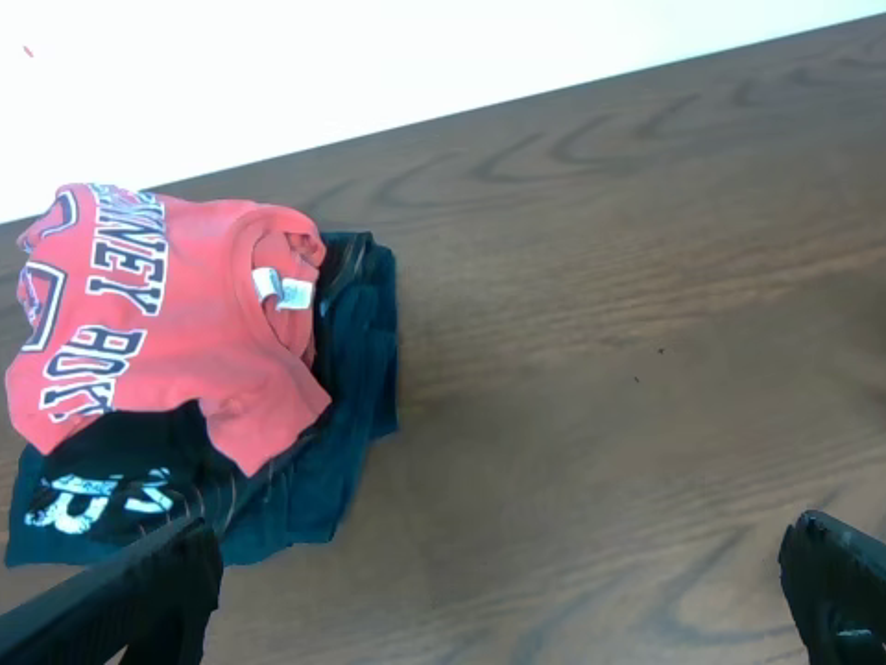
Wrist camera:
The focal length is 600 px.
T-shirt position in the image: (150, 305)
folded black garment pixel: (102, 490)
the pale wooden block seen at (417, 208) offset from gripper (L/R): Not visible
